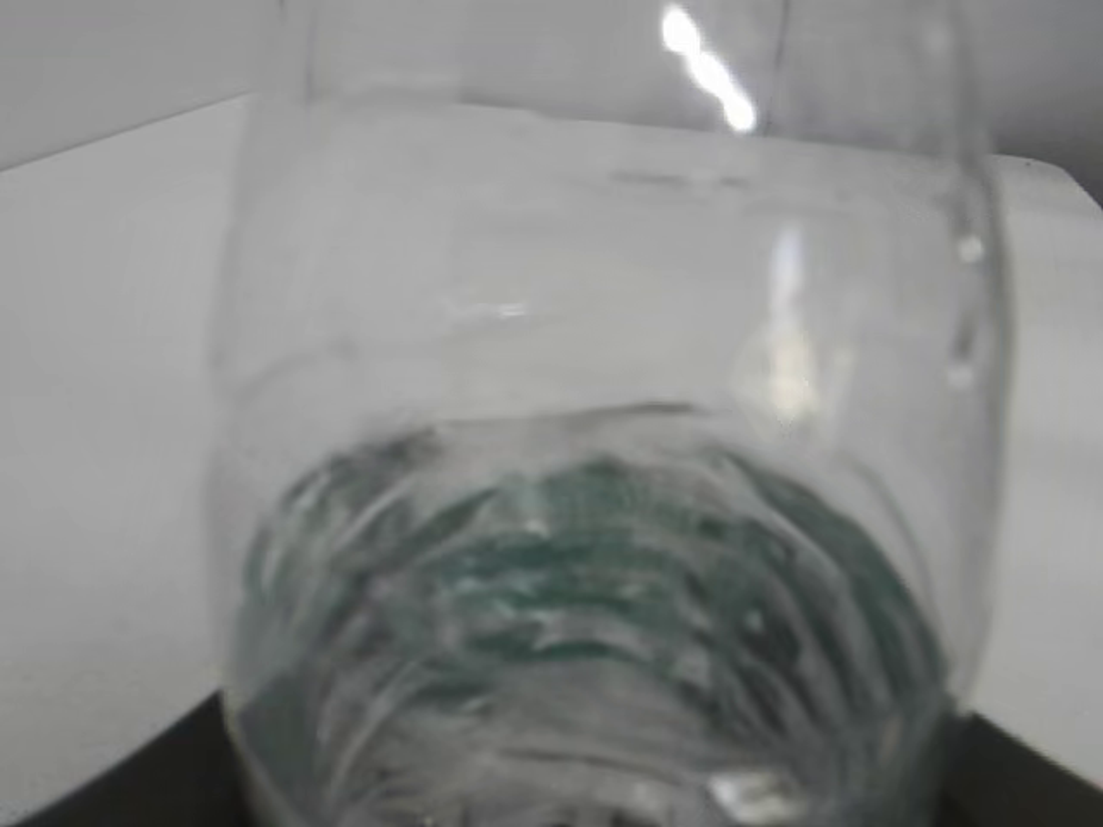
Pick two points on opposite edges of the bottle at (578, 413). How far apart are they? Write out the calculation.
Actual span: about 28.0 cm
Edges: (224, 413), (1002, 413)
Span in the image = 1002 - 224 = 778 px
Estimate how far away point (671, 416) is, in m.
0.30
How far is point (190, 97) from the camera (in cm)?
59.5
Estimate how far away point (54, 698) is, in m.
0.17
